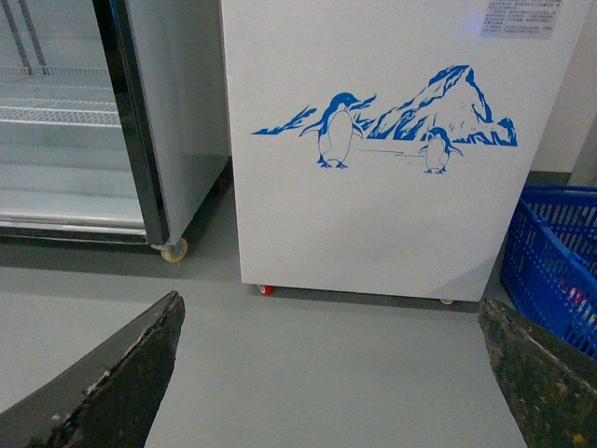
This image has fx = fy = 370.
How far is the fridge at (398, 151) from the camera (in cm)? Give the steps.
Real size ~ 49.5 cm
Edge pixels: (231, 151), (535, 151)
Size in pixels = 535 - 231 = 304 px
Depth = focal length * real size / size in pixels = 370 * 49.5 / 304 = 60.2 cm
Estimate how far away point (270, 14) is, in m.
0.534
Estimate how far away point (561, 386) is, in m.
0.072
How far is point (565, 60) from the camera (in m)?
0.520
